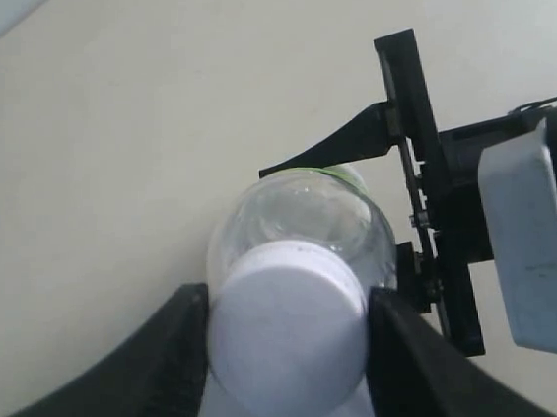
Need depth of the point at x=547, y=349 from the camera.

149 mm

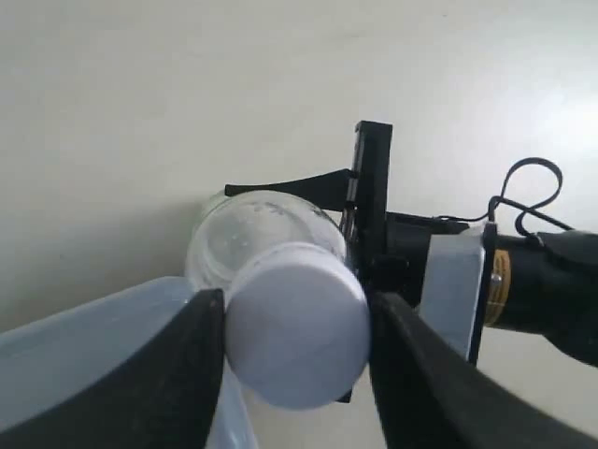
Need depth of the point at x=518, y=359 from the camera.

397 mm

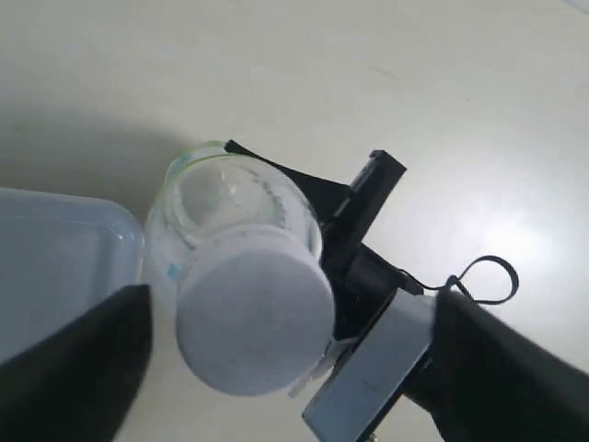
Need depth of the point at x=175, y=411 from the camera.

314 mm

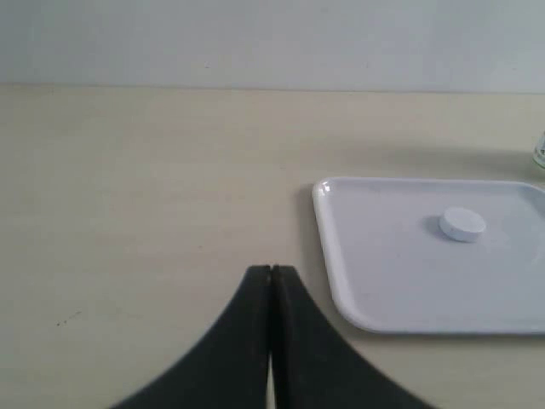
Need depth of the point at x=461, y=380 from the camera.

295 mm

